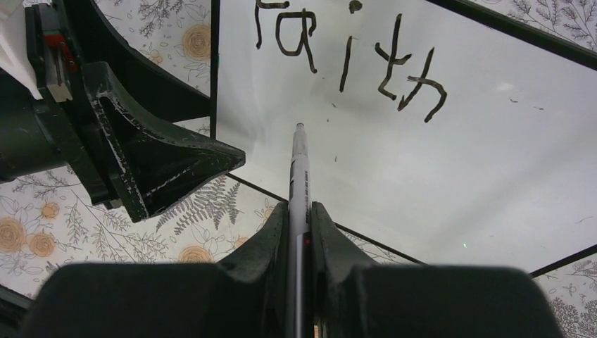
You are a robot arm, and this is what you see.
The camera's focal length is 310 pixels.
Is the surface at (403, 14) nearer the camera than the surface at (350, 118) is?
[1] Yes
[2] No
1
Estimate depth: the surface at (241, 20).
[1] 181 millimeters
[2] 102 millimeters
1
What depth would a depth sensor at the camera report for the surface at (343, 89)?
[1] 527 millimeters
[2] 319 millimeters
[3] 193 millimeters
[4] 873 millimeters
3
